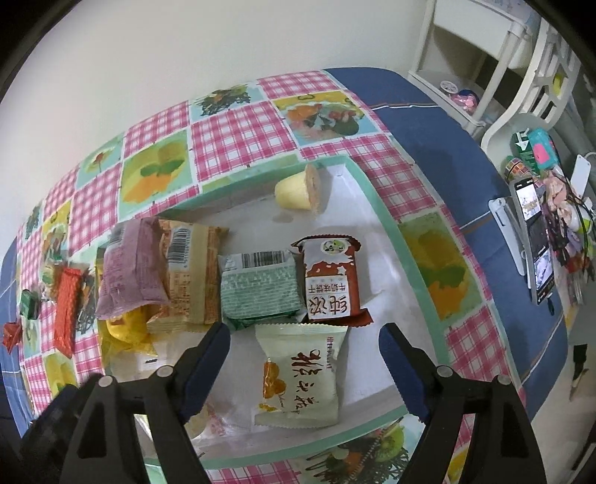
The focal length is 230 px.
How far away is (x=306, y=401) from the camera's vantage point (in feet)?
0.485

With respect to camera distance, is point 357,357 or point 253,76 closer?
point 357,357

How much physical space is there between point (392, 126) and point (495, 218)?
0.196m

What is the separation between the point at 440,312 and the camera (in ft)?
0.615

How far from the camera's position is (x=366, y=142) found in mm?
256

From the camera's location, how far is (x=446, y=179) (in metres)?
0.242

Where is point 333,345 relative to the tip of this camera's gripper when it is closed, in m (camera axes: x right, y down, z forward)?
(0.021, 0.023, 0.025)

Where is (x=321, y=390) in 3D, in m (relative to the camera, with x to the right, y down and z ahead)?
(0.014, 0.094, 0.148)

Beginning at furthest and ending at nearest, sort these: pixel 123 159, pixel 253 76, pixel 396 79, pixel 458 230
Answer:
pixel 396 79 → pixel 253 76 → pixel 123 159 → pixel 458 230

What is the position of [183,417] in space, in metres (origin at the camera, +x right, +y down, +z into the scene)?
(-0.037, 0.049, 0.053)

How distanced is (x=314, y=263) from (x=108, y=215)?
285 mm

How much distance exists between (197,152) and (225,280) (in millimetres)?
191

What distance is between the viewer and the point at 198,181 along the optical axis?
236mm

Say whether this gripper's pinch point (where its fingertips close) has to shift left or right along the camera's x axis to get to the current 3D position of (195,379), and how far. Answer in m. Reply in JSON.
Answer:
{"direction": "left", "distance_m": 0.039}

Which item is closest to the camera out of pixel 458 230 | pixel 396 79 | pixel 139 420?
pixel 139 420

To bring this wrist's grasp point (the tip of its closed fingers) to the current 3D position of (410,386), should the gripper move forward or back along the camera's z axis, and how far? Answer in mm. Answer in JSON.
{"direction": "back", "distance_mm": 61}

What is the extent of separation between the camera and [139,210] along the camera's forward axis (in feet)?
0.739

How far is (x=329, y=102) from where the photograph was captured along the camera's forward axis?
0.280m

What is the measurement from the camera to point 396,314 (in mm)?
184

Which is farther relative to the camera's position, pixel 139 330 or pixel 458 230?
pixel 458 230

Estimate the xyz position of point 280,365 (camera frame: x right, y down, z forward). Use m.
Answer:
(-0.015, 0.072, 0.147)

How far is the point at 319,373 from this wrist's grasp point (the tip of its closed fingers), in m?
0.047

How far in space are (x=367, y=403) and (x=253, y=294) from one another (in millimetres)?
131

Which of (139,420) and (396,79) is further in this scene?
(396,79)

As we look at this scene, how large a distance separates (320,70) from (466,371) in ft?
1.695

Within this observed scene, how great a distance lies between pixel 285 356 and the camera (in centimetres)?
14.9
